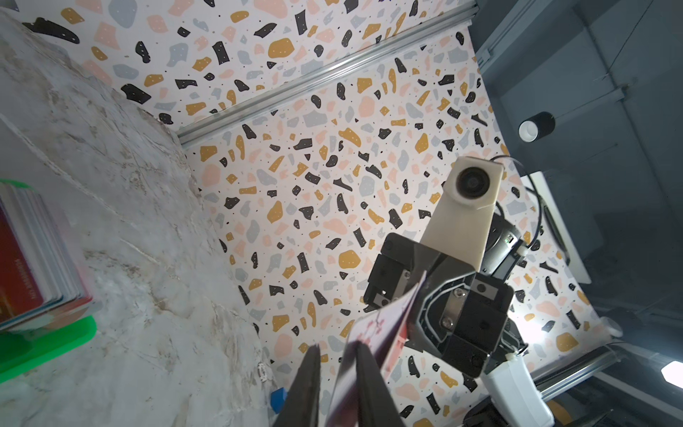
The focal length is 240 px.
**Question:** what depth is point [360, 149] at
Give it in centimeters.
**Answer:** 73.8 cm

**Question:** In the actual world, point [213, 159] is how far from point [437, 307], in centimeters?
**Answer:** 71.4 cm

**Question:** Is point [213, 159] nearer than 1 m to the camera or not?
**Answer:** yes

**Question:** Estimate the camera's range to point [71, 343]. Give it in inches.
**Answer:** 7.1 in

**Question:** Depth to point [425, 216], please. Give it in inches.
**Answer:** 29.9 in

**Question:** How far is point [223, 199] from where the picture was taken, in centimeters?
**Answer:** 68.8 cm

